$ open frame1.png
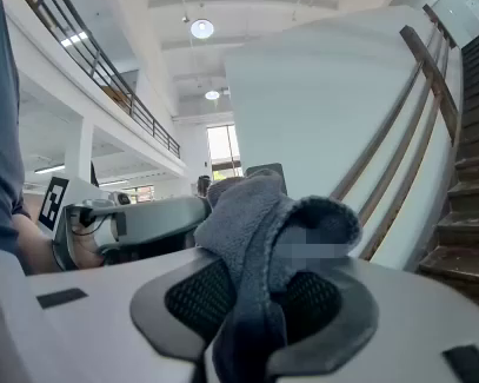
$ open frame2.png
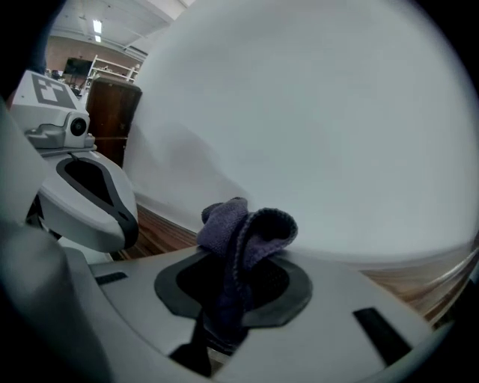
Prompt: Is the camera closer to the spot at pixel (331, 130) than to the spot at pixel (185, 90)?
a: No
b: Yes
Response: b

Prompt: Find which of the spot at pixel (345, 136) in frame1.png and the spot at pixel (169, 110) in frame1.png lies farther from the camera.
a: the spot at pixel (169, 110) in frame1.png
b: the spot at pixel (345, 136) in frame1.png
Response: a

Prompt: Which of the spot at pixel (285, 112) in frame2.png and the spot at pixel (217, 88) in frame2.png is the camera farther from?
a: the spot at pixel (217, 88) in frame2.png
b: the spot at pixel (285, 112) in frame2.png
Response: a

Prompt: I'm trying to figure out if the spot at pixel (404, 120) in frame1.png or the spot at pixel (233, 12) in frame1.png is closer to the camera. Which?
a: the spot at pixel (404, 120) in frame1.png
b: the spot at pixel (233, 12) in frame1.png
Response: a

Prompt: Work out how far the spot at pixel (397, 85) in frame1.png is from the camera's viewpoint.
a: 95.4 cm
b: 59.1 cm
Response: a

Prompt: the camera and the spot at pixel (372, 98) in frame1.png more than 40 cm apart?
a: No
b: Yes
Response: b

